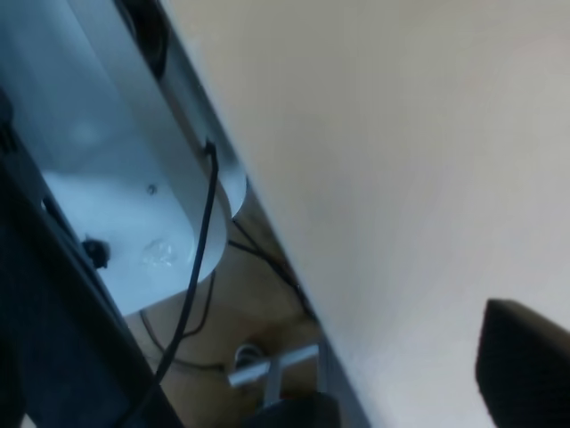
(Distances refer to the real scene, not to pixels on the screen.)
**Question:** Quick check: how far is pixel <533, 86> from pixel <552, 119>? A rough figure will do.
**Answer:** 2 cm

**Question:** Do you think pixel <232, 389> or pixel <42, 110> is closer to the camera?
**Answer:** pixel <42, 110>

**Question:** Is pixel <138, 194> or is pixel <552, 119> the farther one from the camera?
**Answer:** pixel <138, 194>

**Question:** Quick one: depth of pixel <533, 185>? A rough figure will do.
**Answer:** 28 cm

**Question:** Tell me how far into the scene pixel <428, 283> sits, measured from the camera. A rough figure will do.
**Answer:** 30 cm

**Question:** distance camera pixel <533, 86>
A rough figure will do.
**Answer:** 27 cm

